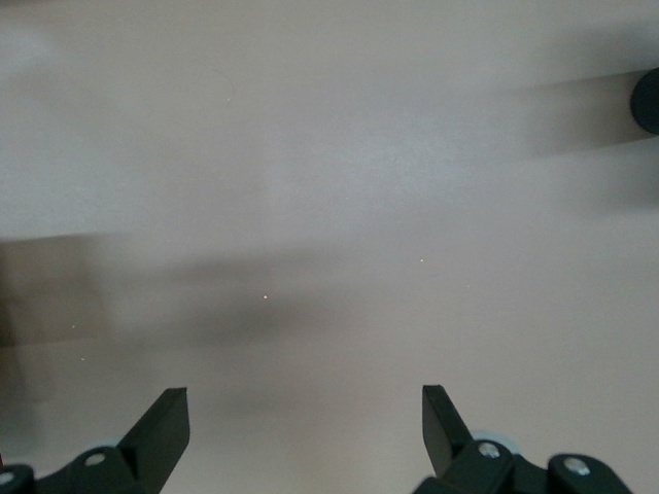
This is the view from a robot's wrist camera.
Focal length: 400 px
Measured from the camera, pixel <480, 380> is 628 mm away.
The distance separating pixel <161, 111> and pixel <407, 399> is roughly 583 mm.
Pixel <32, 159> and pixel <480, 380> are 771 mm apart.
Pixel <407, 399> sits 635 mm from the camera.
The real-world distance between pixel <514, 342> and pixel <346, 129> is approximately 417 mm.
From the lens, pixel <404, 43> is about 567 mm away.
